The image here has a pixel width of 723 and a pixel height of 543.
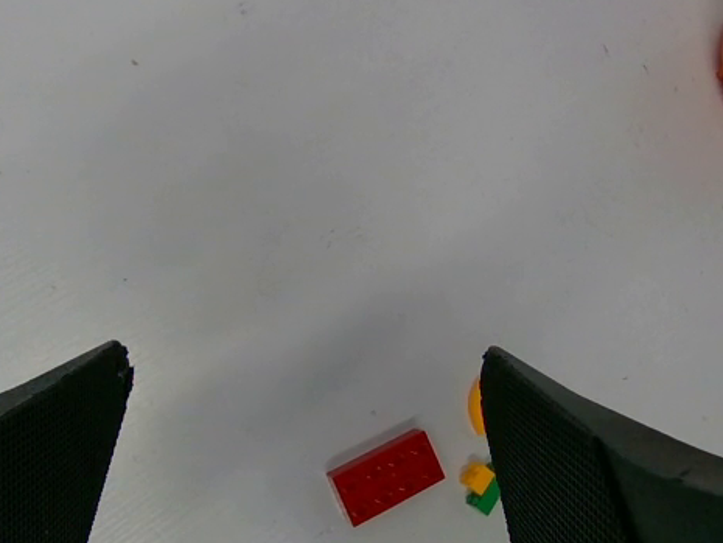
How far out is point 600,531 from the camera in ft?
0.276

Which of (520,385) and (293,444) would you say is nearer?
(520,385)

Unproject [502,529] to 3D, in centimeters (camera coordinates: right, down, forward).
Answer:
(9.0, 16.6, 39.1)

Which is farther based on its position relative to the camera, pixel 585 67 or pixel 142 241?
pixel 585 67

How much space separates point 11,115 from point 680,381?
0.483m

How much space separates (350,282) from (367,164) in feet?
0.270

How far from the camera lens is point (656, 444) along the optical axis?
0.089 meters

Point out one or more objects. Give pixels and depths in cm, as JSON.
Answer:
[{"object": "table", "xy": [220, 139], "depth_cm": 39.0}, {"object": "red brick", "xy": [386, 473], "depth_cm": 36.1}, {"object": "green brick", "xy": [485, 500], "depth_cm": 37.8}]

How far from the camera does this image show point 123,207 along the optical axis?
1.202 feet

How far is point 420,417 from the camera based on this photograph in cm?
39.1

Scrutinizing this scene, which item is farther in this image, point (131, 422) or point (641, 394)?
point (641, 394)

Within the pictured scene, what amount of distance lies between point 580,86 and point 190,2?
291 millimetres

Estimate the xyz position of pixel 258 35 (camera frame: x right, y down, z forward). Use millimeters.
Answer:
(-70, -160, 410)

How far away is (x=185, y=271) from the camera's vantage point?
0.369 metres

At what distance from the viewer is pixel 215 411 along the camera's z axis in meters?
0.359

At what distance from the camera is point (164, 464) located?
1.136ft

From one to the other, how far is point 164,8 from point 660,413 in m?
0.439

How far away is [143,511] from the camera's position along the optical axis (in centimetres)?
33.9
